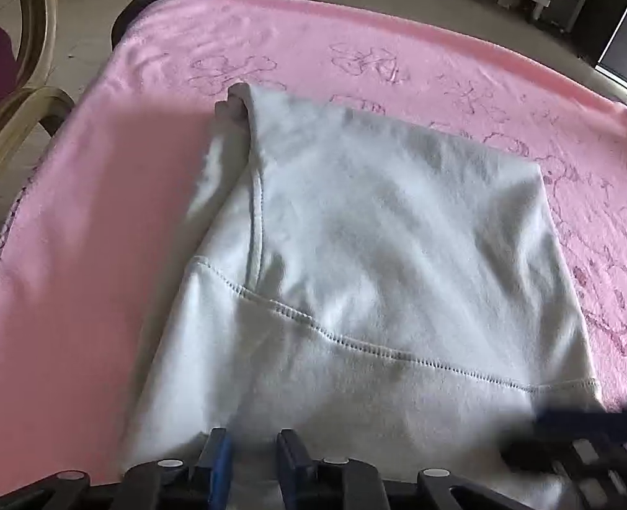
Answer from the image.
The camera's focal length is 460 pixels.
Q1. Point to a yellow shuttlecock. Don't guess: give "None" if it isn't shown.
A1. None

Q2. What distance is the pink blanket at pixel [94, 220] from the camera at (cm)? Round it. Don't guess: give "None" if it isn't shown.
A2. 20

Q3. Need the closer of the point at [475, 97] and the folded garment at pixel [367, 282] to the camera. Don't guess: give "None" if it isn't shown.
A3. folded garment at pixel [367, 282]

